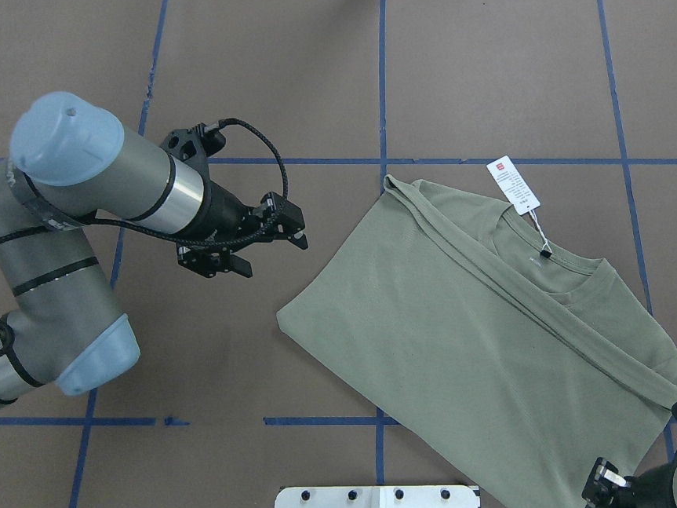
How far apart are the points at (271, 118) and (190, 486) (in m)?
0.57
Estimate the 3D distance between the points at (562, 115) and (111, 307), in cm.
74.1
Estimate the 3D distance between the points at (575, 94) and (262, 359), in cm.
67.2
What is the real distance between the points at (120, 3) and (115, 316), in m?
0.73
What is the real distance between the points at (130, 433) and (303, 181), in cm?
43.6
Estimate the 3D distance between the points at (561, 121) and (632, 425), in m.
0.49
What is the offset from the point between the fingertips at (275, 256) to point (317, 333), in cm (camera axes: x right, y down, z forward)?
4.5, 11.1, 6.1
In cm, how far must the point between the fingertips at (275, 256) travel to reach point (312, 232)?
14.9
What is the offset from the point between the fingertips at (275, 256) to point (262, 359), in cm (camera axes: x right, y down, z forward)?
-3.6, 15.3, 7.7
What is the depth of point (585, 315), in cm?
80.8
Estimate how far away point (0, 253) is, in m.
0.48
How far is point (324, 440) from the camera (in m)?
0.74
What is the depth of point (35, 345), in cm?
48.1
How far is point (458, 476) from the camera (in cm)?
73.2
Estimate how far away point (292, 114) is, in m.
0.93
